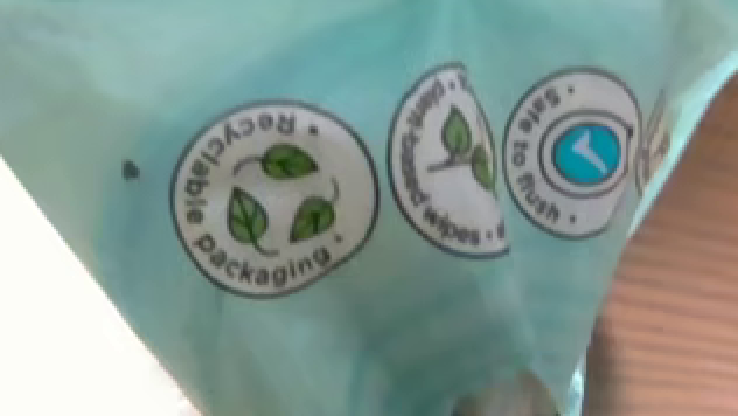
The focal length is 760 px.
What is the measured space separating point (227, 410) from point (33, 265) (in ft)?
0.144

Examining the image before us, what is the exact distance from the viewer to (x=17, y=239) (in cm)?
9.5

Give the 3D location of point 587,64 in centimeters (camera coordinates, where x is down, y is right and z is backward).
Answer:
(-1.4, 2.1, -7.1)

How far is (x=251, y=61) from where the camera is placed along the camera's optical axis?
67 mm

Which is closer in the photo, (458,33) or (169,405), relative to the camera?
(458,33)

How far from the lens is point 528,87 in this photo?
71 mm

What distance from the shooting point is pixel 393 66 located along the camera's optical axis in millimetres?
68

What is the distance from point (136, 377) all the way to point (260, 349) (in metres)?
0.051

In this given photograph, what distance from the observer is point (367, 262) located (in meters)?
0.068

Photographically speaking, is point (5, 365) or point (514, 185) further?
point (5, 365)

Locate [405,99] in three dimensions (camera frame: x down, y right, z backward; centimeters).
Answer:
(-1.0, 0.3, -6.8)

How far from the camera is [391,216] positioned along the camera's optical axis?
2.68 inches

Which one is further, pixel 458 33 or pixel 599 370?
pixel 599 370

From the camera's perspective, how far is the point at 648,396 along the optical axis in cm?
12.8

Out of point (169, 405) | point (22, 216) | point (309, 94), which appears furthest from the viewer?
point (169, 405)

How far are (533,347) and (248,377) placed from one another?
0.027 meters

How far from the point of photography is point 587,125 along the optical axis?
71 millimetres

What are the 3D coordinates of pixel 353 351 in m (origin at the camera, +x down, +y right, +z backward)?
(0.013, -0.001, -0.069)

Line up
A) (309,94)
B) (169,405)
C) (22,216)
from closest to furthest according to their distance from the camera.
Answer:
(309,94), (22,216), (169,405)

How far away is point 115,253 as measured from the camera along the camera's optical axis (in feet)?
0.228

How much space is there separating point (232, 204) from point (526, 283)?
29 mm

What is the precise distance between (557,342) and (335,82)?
0.033m
